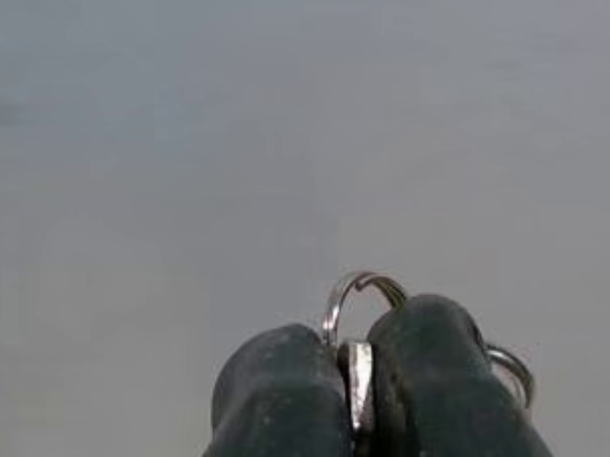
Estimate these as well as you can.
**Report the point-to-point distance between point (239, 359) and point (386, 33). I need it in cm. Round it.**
around 44 centimeters

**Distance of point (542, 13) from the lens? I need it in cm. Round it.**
around 50 centimeters

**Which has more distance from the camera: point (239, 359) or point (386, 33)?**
point (386, 33)

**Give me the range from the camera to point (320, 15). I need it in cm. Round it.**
around 50 centimeters

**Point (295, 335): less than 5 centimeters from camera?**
no

